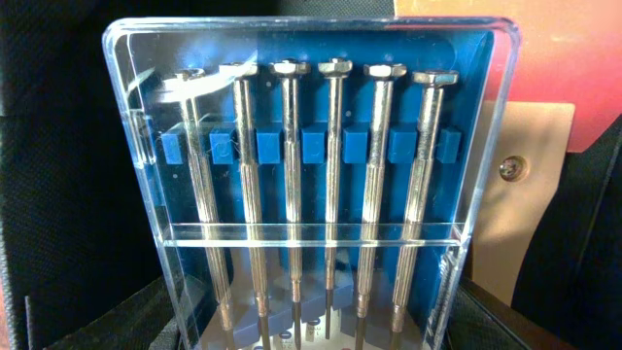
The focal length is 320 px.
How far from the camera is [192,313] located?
0.08 m

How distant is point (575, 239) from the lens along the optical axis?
11.7 cm

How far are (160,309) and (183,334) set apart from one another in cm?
1.1

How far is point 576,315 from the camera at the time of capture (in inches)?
4.65

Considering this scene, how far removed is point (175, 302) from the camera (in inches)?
2.94

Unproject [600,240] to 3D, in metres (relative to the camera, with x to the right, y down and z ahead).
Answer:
(0.105, 0.024, 0.112)

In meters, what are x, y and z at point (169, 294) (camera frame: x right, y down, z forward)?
(-0.033, 0.029, 0.075)

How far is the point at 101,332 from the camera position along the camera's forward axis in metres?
0.06

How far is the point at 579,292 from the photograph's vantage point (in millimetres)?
117

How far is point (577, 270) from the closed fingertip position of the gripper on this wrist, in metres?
0.10

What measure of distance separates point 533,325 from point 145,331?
7.8cm

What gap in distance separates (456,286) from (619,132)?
0.296 feet

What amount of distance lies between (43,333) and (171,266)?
3.4cm

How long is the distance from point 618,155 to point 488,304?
0.09 metres

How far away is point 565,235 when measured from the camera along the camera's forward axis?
118mm

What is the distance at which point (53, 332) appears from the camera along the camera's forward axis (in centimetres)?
7.5

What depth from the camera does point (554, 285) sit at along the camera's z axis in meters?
0.12

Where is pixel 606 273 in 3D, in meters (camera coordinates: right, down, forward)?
(0.105, 0.035, 0.110)
